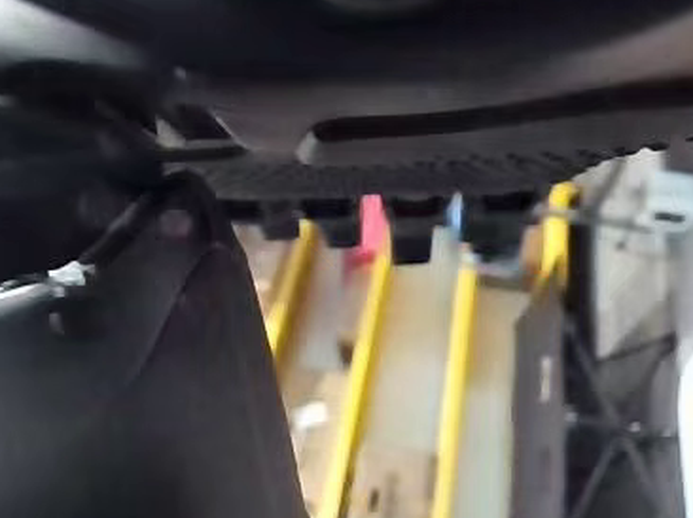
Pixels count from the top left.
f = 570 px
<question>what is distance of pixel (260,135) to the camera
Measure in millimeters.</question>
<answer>68</answer>
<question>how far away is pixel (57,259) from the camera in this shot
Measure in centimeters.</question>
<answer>6.3</answer>
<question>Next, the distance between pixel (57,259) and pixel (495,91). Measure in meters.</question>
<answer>0.052</answer>
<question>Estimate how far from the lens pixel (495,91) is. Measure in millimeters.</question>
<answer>63</answer>
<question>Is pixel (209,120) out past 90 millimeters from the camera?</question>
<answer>no</answer>
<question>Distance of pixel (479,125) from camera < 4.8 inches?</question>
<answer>yes</answer>
